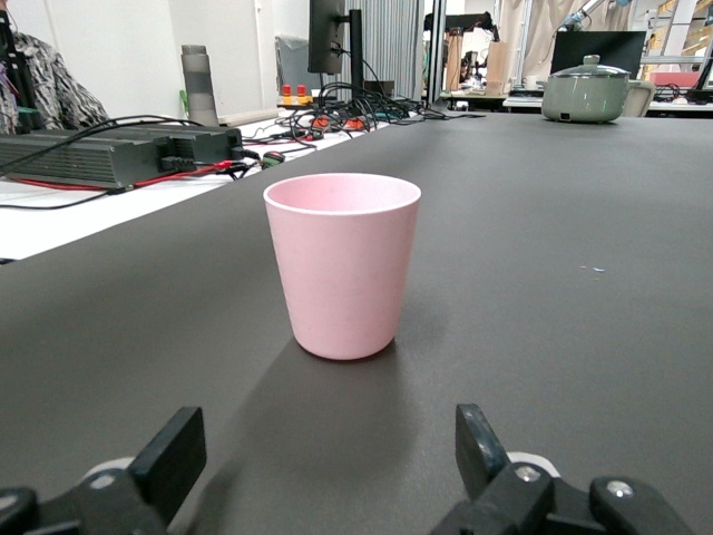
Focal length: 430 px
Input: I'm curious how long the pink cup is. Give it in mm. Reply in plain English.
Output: The maximum extent of the pink cup is roughly 103 mm.
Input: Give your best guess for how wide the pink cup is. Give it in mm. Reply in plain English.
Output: The pink cup is roughly 62 mm across.
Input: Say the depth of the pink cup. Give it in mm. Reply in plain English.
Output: Along the camera's viewing axis, the pink cup is 181 mm out.
